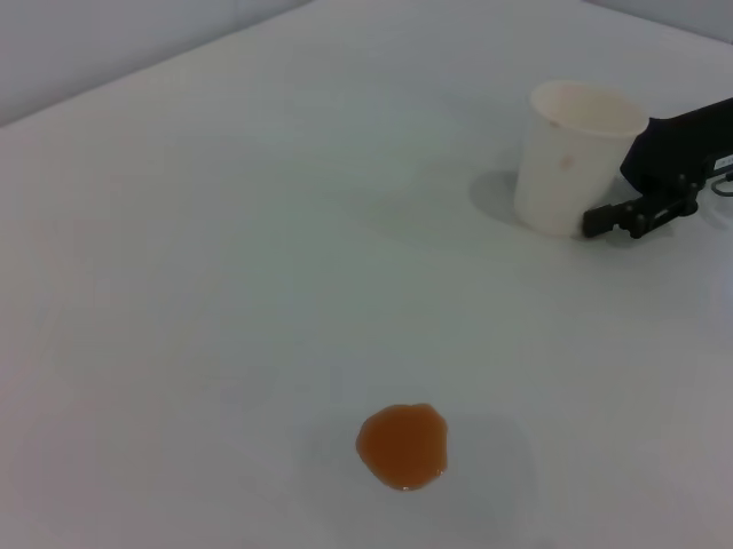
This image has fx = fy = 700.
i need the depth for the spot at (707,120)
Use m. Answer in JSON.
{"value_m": 0.463}

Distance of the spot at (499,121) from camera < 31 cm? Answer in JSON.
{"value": false}

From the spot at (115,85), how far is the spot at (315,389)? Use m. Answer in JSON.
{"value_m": 0.344}

